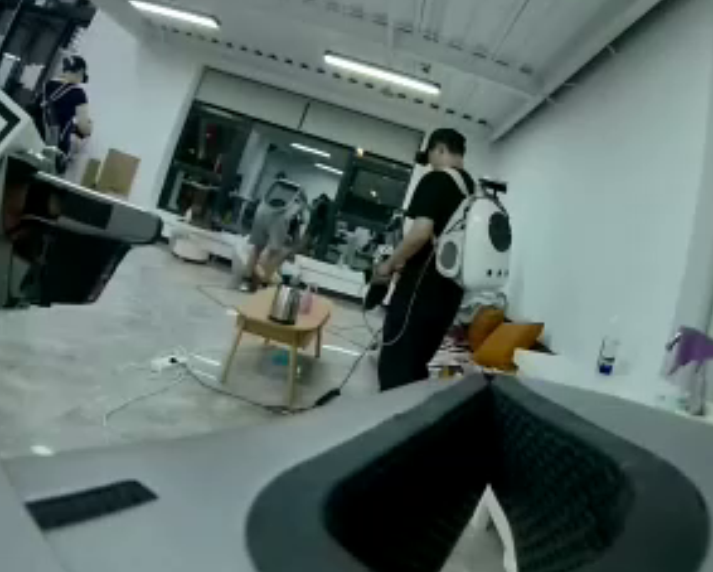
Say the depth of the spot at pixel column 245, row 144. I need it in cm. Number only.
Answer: 481.6
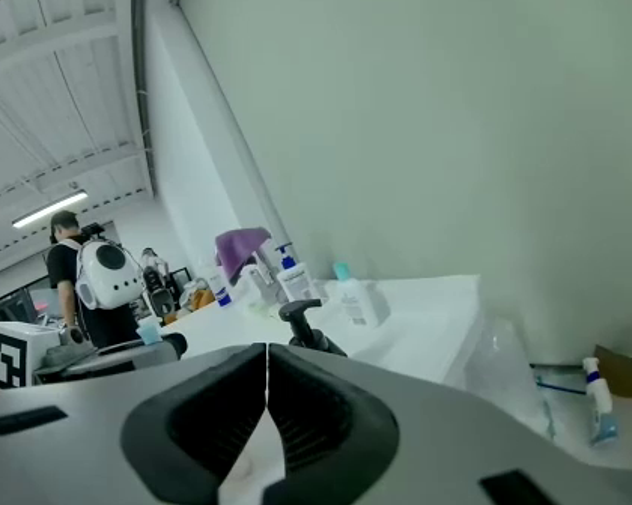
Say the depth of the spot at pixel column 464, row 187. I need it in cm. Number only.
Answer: 43.5
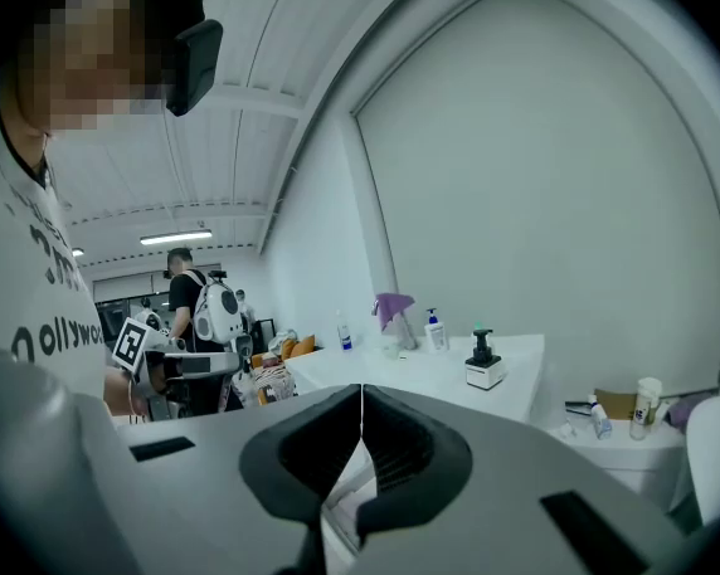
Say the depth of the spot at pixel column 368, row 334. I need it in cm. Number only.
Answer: 117.3
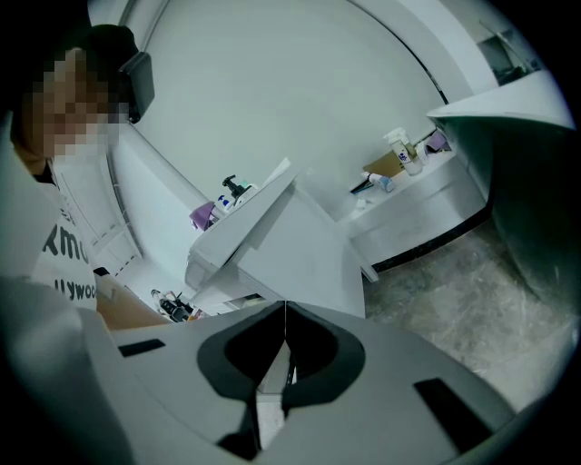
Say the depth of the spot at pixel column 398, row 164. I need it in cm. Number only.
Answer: 47.3
